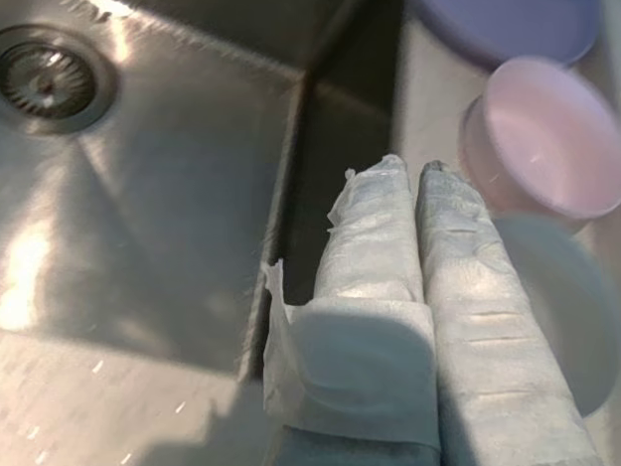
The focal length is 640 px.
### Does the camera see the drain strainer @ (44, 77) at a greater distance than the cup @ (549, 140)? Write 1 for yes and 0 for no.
1

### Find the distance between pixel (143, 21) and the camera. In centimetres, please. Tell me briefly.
The z-distance from the camera to pixel (143, 21) is 65.4 cm.

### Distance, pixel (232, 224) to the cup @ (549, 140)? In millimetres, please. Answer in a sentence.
The actual distance between pixel (232, 224) and the cup @ (549, 140) is close to 289 mm.

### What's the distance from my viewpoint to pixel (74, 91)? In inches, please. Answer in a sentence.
From the viewpoint of this photo, pixel (74, 91) is 23.7 in away.

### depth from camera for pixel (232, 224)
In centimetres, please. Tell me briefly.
The distance between the lens and pixel (232, 224) is 59.7 cm.

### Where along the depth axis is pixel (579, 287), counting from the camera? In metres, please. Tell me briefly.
The z-distance from the camera to pixel (579, 287) is 0.394 m.

